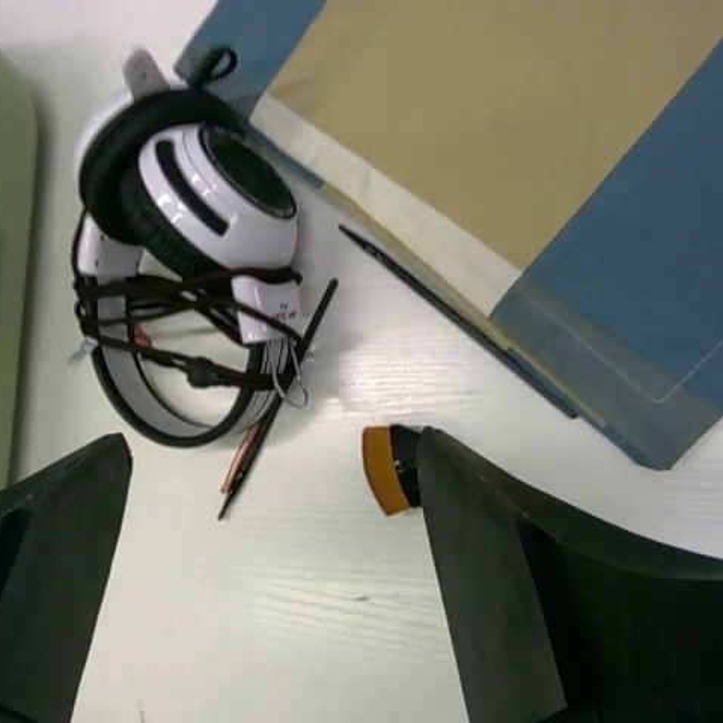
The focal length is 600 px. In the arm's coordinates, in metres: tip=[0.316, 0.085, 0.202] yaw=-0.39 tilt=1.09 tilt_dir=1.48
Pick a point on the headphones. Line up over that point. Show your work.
Headphones: at (193, 249)
Going straight down, the gripper lands at: (460, 443)
Gap right in the image ≈ -0.106 m
Gap up in the image ≈ 0.098 m
Image right, in the arm's axes = (cos(yaw), sin(yaw)) = (cos(-0.39), sin(-0.39)) = (0.925, -0.380)
Image up, in the arm's axes = (-sin(yaw), cos(yaw)) = (0.380, 0.925)
Move = gap right · image right + gap up · image up = -0.106 · (0.925, -0.380) + 0.098 · (0.380, 0.925) = (-0.061, 0.131) m
New position = tip + move = (0.316, 0.085) + (-0.061, 0.131) = (0.255, 0.216) m
Distance to move = √((-0.061)² + 0.131²) = 0.145 m
Already lined up (within 0.02 m)? 0.145 ≥ 0.02, so no
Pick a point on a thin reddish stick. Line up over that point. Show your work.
Thin reddish stick: at (238, 461)
Going straight down, the gripper lands at: (460, 443)
Gap right in the image ≈ -0.136 m
Gap up in the image ≈ -0.008 m
Image right, in the arm's axes = (cos(yaw), sin(yaw)) = (cos(-0.39), sin(-0.39)) = (0.925, -0.380)
Image up, in the arm's axes = (-sin(yaw), cos(yaw)) = (0.380, 0.925)
Move = gap right · image right + gap up · image up = -0.136 · (0.925, -0.380) + (-0.008) · (0.380, 0.925) = (-0.129, 0.044) m
New position = tip + move = (0.316, 0.085) + (-0.129, 0.044) = (0.187, 0.129) m
Distance to move = √((-0.129)² + 0.044²) = 0.136 m
Already lined up (within 0.02 m)? 0.136 ≥ 0.02, so no
